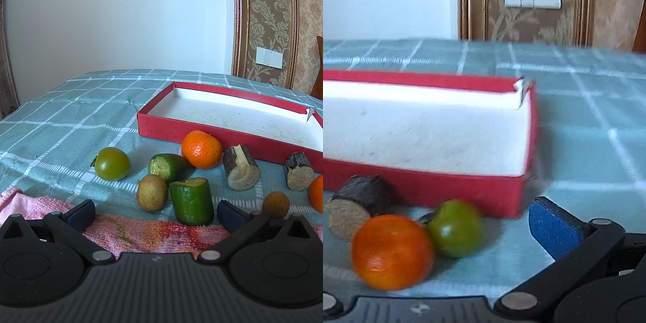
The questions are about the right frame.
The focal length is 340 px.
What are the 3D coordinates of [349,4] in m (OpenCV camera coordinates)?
(-0.365, -0.434, 0.824)

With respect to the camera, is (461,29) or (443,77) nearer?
(443,77)

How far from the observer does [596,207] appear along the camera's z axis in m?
0.248

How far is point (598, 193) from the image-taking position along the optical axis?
0.860ft

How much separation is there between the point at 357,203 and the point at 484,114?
20.6 cm

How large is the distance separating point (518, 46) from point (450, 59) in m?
0.177

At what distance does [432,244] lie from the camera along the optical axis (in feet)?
0.615

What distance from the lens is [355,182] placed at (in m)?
0.203

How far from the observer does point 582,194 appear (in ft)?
0.858

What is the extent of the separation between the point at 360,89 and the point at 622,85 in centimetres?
37.7

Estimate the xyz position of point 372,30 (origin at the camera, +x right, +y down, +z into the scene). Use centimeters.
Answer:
(-31.1, -37.0, 87.9)

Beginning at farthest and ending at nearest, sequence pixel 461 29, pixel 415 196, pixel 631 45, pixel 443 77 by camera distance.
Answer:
pixel 631 45 → pixel 461 29 → pixel 443 77 → pixel 415 196

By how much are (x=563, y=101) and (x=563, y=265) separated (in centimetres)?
36.9

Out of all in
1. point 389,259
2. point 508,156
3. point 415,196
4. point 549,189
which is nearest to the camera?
point 389,259

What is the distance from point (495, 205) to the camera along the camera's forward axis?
0.227 m

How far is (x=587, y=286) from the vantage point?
2.58 inches

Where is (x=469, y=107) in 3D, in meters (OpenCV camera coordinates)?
(-0.016, -0.060, 0.379)

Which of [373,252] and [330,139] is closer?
[373,252]

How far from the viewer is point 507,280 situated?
0.189 m

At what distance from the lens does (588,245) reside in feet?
0.272

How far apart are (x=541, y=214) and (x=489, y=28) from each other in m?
0.846

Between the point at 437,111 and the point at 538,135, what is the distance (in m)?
0.112

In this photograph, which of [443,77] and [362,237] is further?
[443,77]
